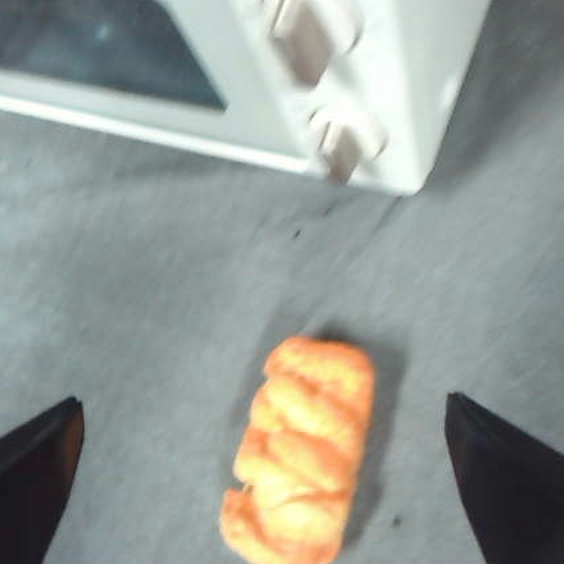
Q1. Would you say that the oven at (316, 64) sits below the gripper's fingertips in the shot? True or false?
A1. False.

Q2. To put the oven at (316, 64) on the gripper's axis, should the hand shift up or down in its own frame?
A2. For pointing at the oven at (316, 64), the required vertical shift in the gripper frame is up.

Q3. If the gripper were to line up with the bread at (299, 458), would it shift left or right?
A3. Pretty sure it's right.

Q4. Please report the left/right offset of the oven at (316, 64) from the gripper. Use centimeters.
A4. Looks like 1.8 centimeters to the right.

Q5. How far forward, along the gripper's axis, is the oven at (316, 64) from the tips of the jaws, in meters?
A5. Looks like 0.125 meters.

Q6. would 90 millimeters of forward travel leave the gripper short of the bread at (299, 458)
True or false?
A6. True.

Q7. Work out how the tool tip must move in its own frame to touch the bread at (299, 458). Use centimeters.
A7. It's 1.5 centimeters to the right, 10.6 centimeters down and 12.0 centimeters forward in the gripper's frame.

